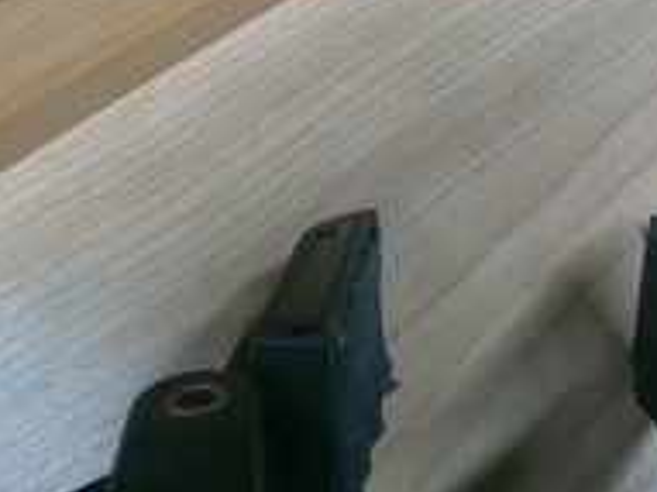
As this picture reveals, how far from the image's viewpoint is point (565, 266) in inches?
4.39

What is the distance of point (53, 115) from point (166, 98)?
0.058ft

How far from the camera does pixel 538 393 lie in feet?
0.345

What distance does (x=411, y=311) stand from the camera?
11.2 cm

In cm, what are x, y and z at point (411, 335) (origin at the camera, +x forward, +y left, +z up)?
(11.1, -1.3, -1.3)

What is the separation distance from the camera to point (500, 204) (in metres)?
0.117

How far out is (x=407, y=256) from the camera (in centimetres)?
11.6

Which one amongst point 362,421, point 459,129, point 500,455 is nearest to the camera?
point 362,421

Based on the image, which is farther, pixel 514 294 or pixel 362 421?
pixel 514 294

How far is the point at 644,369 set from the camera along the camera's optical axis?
9.4 centimetres

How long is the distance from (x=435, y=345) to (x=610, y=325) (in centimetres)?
2.7

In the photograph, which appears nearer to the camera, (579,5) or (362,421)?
(362,421)

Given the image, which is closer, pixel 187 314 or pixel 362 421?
pixel 362 421

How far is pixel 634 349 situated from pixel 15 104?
0.329 feet

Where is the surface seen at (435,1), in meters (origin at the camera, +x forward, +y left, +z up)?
(0.133, -0.019, 0.044)

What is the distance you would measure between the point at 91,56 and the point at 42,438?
0.192 feet

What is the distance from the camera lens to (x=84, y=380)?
0.378 ft

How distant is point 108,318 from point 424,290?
48mm

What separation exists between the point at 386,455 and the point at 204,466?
47 mm

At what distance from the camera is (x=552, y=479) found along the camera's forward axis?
10.0 cm

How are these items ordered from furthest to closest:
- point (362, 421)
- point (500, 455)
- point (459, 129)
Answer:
point (459, 129), point (500, 455), point (362, 421)

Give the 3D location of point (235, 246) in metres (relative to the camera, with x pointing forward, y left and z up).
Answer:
(0.120, 0.014, 0.000)

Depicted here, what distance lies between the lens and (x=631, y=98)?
0.396 feet
